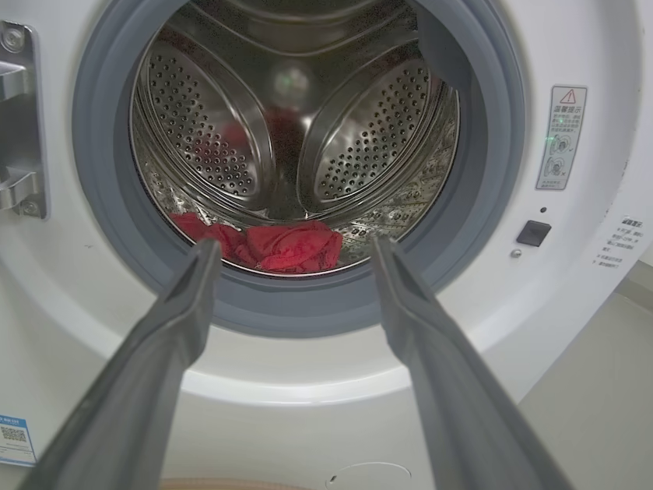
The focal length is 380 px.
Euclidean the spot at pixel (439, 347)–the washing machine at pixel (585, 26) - 11.1 in
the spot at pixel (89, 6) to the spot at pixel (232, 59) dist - 15.0 in
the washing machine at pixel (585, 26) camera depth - 9.8 in
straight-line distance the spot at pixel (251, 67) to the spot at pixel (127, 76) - 14.8 in
